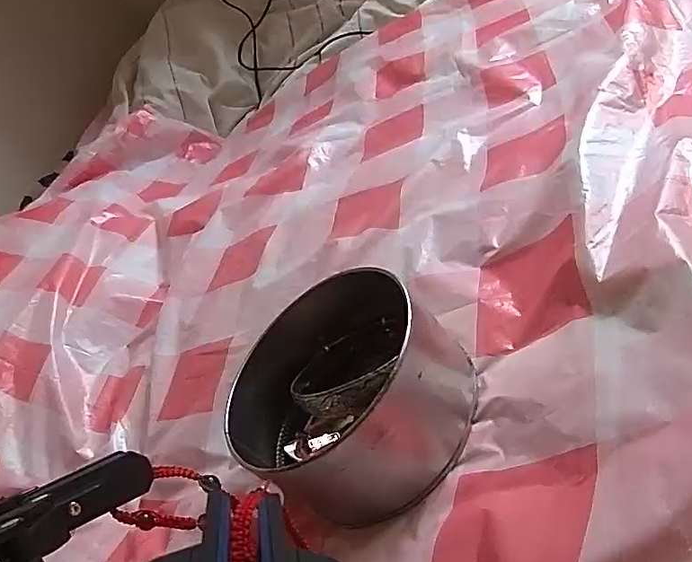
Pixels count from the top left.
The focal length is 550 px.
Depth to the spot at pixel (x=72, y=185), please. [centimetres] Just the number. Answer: 63.6
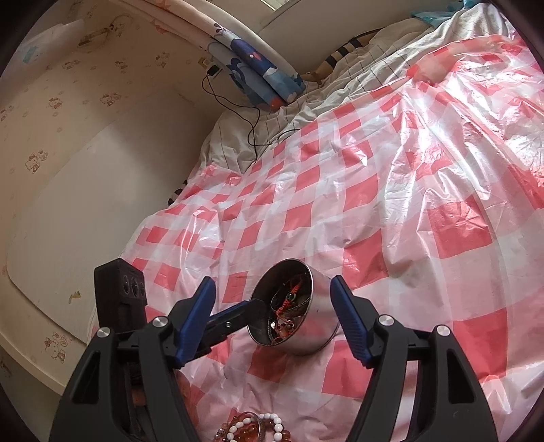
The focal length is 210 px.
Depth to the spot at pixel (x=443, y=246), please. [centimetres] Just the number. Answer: 13.2
